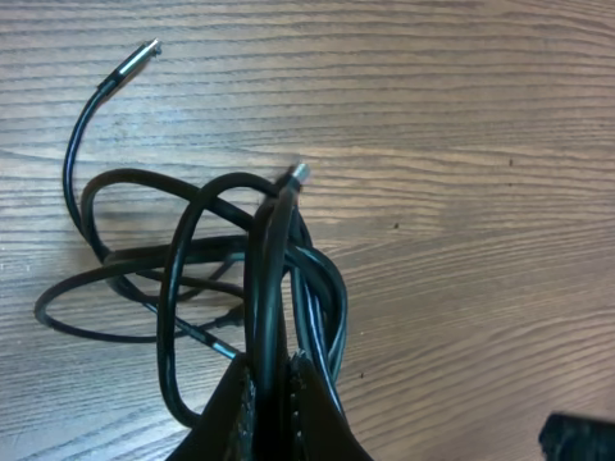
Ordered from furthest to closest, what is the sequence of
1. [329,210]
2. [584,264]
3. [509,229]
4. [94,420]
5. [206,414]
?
1. [584,264]
2. [509,229]
3. [329,210]
4. [94,420]
5. [206,414]

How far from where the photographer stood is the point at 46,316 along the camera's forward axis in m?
0.23

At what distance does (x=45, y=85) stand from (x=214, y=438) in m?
0.24

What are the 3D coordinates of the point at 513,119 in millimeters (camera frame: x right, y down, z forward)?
(182, -98, 380)

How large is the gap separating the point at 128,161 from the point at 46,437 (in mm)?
171

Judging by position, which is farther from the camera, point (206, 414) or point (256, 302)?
point (256, 302)

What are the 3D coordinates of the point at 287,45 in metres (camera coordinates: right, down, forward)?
(-0.014, -0.127, 0.285)

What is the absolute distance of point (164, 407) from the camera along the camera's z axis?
10.39 inches

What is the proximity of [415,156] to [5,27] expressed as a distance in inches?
11.14

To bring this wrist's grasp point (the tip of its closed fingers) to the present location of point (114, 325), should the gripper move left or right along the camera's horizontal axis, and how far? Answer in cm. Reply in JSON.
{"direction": "left", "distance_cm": 11.1}

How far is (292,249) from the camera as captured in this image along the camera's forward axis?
128 millimetres

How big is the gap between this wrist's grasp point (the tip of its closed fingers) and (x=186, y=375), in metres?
0.20

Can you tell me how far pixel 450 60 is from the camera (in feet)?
1.13

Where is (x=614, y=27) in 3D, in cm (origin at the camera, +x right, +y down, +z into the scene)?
(30.4, -20.2, 43.0)

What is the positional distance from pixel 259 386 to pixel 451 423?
347 mm

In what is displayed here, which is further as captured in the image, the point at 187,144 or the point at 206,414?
the point at 187,144

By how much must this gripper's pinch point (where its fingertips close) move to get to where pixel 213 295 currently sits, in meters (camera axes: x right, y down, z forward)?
(-0.056, 0.009, 0.178)

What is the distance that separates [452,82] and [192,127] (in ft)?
0.72

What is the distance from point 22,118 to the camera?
220 mm

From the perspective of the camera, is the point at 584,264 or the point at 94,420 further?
the point at 584,264

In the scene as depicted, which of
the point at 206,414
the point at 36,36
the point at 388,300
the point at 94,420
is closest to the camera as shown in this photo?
the point at 206,414

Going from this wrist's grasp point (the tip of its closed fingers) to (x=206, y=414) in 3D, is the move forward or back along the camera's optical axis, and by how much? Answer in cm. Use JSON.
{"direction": "back", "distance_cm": 2.8}

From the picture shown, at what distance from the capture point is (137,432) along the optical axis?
10.14 inches

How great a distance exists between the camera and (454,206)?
14.05 inches

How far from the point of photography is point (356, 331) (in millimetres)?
324

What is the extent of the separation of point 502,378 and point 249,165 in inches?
12.10

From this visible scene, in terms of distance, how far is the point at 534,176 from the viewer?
397 mm
